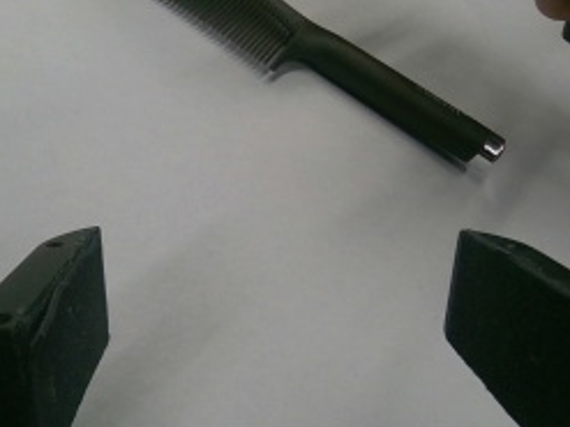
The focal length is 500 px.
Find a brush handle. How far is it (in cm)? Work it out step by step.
Location: (393, 98)
Endpoints: (294, 39), (495, 157)
Size in pixels = sqrt((495 - 294)^2 + (157 - 39)^2) = 233 px
Physical size: about 11.7 cm
Distance from the camera = focal length * physical size / size in pixels = 500 * 11.7 / 233 = 25.1 cm
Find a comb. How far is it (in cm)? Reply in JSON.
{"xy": [238, 12], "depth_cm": 24.6}
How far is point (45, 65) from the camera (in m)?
0.19
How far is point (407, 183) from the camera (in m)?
0.23
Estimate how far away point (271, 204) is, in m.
0.20
